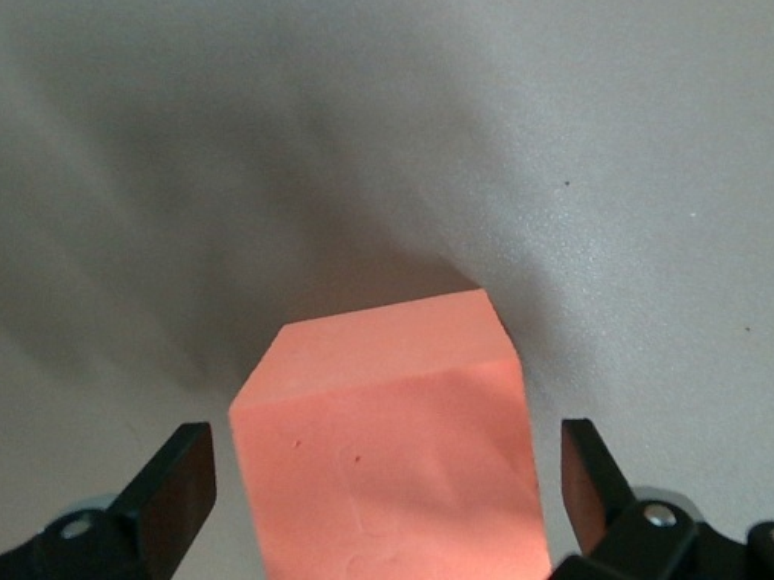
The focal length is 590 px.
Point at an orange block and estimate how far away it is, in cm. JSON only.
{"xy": [382, 418], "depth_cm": 11.7}
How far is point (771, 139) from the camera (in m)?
0.18
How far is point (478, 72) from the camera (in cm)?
17.1
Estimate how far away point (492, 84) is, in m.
0.17
